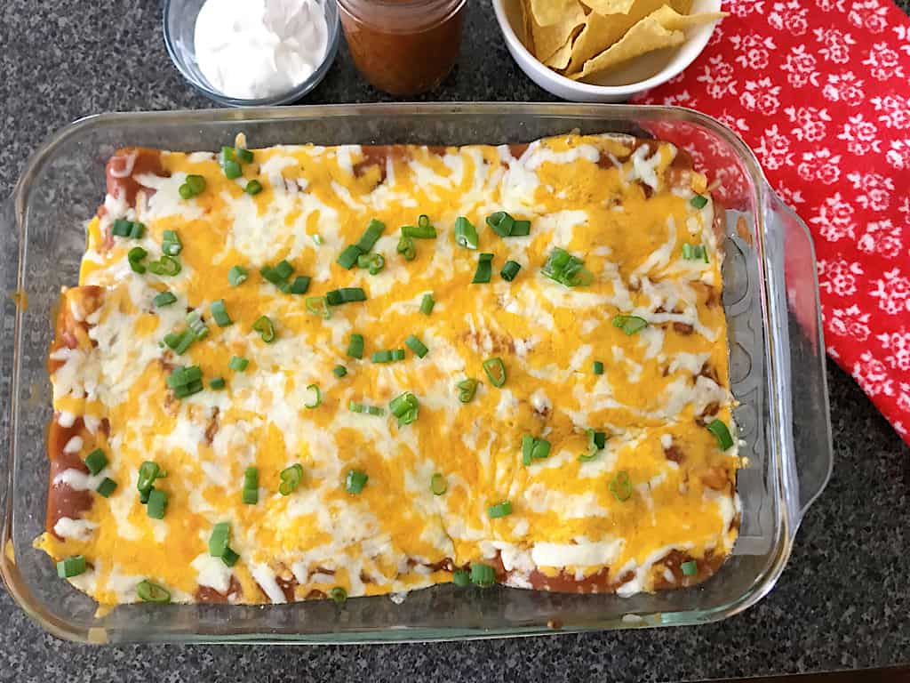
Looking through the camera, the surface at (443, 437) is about 529 mm away.
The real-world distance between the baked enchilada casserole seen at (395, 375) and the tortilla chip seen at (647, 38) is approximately 177 mm.
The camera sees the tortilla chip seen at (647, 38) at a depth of 548 mm.
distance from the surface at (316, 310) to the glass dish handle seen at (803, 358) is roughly 204 mm
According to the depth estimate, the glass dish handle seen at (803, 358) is 543 mm from the camera.
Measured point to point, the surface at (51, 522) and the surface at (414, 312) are 170 mm apart.
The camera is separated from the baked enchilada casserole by 533 mm.
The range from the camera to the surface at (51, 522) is 524 mm.
